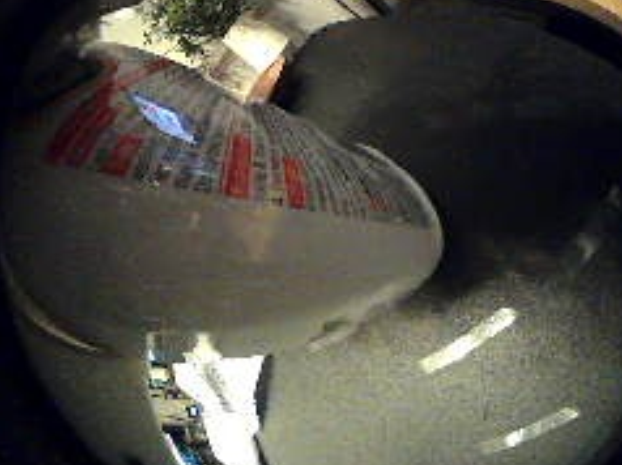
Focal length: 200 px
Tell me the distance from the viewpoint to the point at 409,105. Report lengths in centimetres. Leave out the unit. 10.5
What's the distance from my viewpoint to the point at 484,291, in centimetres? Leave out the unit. 6.1
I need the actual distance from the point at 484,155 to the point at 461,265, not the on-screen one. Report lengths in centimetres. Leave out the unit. 5.6
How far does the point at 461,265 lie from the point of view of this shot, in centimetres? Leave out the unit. 7.1
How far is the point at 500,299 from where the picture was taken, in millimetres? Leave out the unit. 55
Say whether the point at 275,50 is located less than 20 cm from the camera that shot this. no
